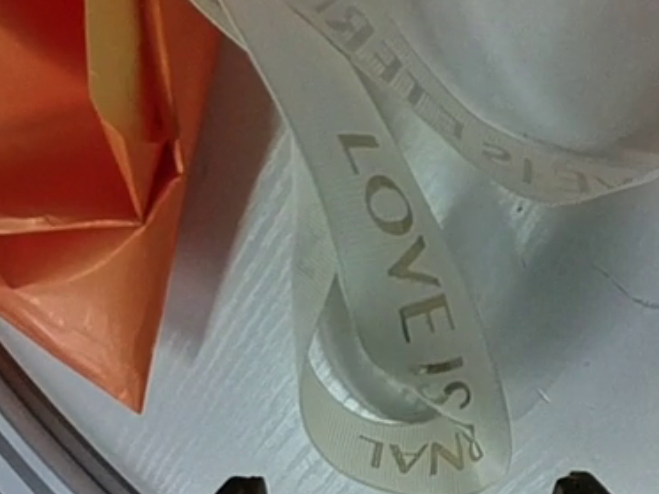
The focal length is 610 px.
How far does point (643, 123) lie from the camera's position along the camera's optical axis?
11.6cm

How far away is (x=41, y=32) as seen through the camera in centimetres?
10.8

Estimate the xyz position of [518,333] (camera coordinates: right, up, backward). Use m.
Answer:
(0.043, -0.020, -0.135)

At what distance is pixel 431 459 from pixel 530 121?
8.3cm

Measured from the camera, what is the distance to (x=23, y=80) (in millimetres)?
112

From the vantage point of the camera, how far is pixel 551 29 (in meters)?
0.120

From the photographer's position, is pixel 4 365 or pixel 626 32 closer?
pixel 626 32

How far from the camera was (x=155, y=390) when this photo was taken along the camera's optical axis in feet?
0.579

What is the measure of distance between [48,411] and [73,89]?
0.128 m

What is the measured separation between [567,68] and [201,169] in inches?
3.70

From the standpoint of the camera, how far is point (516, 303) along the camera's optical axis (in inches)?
5.27

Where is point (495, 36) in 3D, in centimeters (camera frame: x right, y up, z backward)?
(3.6, 4.6, -12.5)

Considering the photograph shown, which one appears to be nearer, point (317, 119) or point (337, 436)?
point (317, 119)

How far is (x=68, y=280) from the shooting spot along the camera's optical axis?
0.127m

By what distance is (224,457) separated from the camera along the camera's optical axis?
0.172 metres

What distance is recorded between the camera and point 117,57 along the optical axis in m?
0.106

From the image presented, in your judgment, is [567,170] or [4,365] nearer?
[567,170]

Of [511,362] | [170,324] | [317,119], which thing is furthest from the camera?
[170,324]

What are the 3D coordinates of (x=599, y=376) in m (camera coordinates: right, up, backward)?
(0.062, -0.031, -0.130)

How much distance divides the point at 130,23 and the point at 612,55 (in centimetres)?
9.9

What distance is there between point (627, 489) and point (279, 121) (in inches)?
4.98

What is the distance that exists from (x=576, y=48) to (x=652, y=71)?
1.8cm

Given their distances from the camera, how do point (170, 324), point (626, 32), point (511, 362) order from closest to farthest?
point (626, 32)
point (511, 362)
point (170, 324)
